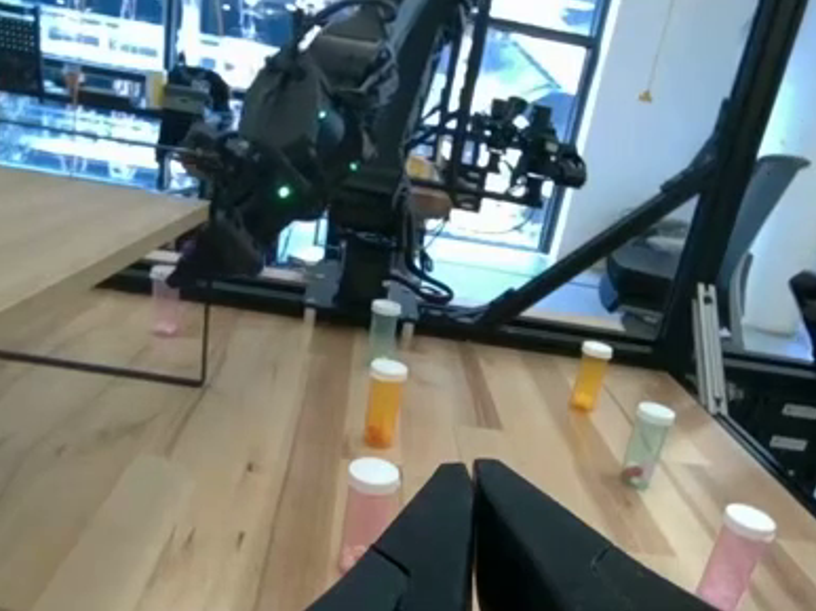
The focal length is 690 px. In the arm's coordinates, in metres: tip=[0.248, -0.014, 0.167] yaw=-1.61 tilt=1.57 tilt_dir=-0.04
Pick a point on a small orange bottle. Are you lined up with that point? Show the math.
Small orange bottle: pixel (386, 369)
Spot straight below the gripper: below the image
Gap right in the image ≈ -0.004 m
Gap up in the image ≈ 0.365 m
Image right, in the arm's axes = (cos(yaw), sin(yaw)) = (cos(-1.61), sin(-1.61)) = (-0.039, -0.999)
Image up, in the arm's axes = (-sin(yaw), cos(yaw)) = (0.999, -0.039)
Move = gap right × image right + gap up × image up = -0.004 × (-0.039, -0.999) + 0.365 × (0.999, -0.039) = (0.365, -0.010) m
Goal = tip + move = (0.248, -0.014) + (0.365, -0.010) = (0.613, -0.024) m
Distance to move = √(0.365² + (-0.010)²) = 0.365 m
Lined up (within 0.02 m)? 0.365 ≥ 0.02, so no
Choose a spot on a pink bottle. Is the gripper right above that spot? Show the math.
Pink bottle: pixel (747, 534)
Spot straight below the gripper: below the image
Gap right in the image ≈ 0.198 m
Gap up in the image ≈ 0.218 m
Image right, in the arm's axes = (cos(yaw), sin(yaw)) = (cos(-1.61), sin(-1.61)) = (-0.039, -0.999)
Image up, in the arm's axes = (-sin(yaw), cos(yaw)) = (0.999, -0.039)
Move = gap right × image right + gap up × image up = 0.198 × (-0.039, -0.999) + 0.218 × (0.999, -0.039) = (0.210, -0.206) m
Goal = tip + move = (0.248, -0.014) + (0.210, -0.206) = (0.458, -0.220) m
Distance to move = √(0.210² + (-0.206)²) = 0.294 m
Lined up (within 0.02 m)? 0.294 ≥ 0.02, so no
